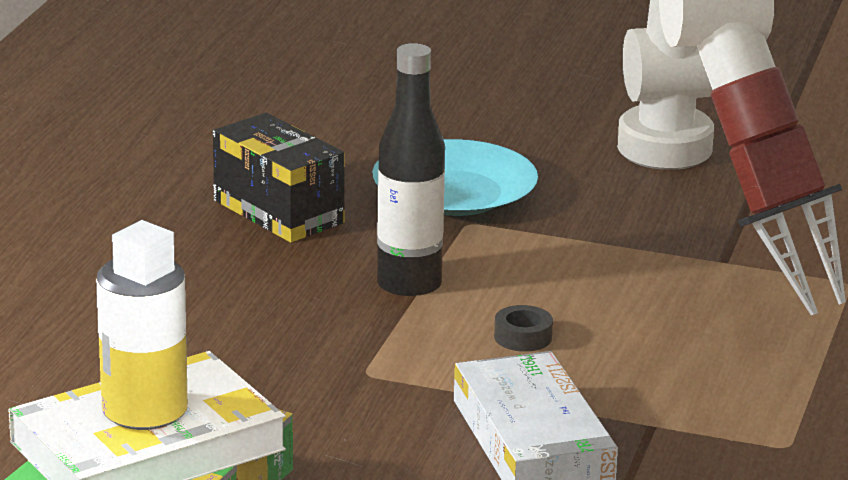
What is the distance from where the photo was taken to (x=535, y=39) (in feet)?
9.906

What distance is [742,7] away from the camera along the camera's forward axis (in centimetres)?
226.4

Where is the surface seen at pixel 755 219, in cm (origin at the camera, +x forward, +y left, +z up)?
(226.4, -27.9, 1.7)

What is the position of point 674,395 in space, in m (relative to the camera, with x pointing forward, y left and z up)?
(2.312, -0.215, -0.133)

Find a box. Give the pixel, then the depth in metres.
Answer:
(533,419), 2.197 metres

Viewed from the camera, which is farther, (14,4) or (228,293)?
(14,4)

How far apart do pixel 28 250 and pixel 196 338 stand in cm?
23.7

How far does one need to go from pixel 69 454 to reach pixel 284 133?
0.646 metres

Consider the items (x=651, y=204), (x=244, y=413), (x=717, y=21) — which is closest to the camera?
(x=244, y=413)

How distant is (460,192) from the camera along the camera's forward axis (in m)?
2.653

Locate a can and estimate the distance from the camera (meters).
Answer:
[142,348], 2.017 meters

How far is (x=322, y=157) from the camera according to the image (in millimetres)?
2548

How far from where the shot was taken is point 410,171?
94.80 inches

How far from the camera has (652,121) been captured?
2.719m

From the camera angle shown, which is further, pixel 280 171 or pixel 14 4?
pixel 14 4

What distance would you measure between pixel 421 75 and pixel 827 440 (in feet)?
5.068

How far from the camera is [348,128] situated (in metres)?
2.794

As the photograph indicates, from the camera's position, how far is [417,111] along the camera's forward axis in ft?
7.866

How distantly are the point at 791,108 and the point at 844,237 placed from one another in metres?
2.084
